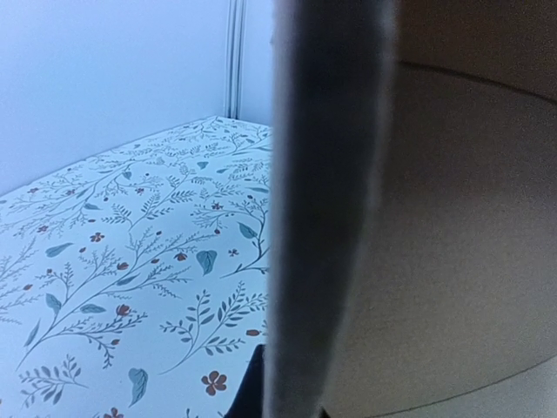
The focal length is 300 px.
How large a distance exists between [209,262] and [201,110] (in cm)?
53.2

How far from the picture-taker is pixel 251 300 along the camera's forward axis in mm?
227

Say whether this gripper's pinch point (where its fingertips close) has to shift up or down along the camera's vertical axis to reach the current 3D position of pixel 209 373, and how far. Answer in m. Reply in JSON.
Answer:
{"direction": "down", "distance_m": 0.055}

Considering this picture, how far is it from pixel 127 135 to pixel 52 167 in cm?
16.7

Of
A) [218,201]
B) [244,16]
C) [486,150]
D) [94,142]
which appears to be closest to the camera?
[486,150]

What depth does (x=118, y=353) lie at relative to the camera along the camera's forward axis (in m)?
0.166

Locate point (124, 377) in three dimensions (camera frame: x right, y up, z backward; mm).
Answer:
(-98, -111, -152)

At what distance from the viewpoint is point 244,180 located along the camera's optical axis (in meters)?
0.415

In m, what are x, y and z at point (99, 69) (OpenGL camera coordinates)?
(-0.306, 0.235, -0.417)

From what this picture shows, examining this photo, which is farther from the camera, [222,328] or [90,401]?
[222,328]

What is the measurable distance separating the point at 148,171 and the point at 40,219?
0.585 feet

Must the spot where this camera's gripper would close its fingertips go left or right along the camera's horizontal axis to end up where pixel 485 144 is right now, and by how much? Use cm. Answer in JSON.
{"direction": "right", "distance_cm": 4.3}

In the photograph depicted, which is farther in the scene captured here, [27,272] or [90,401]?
[27,272]

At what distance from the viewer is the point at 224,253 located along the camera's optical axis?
0.273m

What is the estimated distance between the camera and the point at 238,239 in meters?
0.293

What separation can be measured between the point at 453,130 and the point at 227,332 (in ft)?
0.636

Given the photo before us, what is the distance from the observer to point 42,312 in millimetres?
178

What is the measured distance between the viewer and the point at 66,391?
0.429ft

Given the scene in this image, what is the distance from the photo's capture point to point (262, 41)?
2.208ft

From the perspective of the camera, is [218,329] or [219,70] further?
[219,70]

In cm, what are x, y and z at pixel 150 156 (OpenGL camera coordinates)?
(-21.5, 8.3, -47.3)

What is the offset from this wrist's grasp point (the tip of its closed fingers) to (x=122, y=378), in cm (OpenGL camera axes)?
(-9.9, -5.9, -5.8)

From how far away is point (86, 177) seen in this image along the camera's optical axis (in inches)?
15.29

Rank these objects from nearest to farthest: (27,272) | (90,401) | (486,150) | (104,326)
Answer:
1. (486,150)
2. (90,401)
3. (104,326)
4. (27,272)

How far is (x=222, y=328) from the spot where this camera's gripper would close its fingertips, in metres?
0.119

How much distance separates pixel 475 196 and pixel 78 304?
0.851ft

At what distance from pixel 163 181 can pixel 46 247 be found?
187mm
